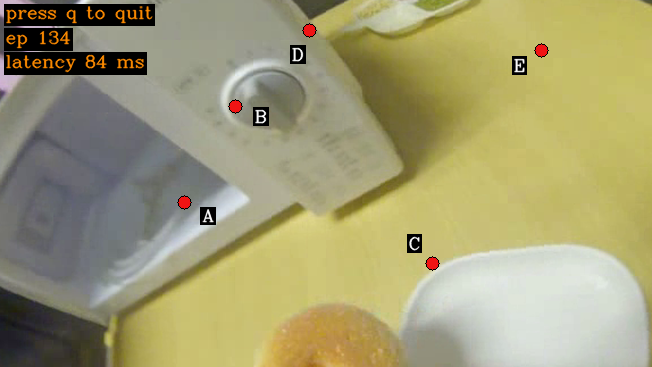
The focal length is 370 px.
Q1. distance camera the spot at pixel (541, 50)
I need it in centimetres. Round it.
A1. 29 cm

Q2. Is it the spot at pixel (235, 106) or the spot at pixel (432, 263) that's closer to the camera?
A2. the spot at pixel (235, 106)

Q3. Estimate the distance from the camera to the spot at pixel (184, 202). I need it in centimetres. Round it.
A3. 35 cm

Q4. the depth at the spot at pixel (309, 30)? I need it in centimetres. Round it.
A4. 18 cm

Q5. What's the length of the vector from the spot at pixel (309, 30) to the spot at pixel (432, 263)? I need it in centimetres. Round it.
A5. 18 cm

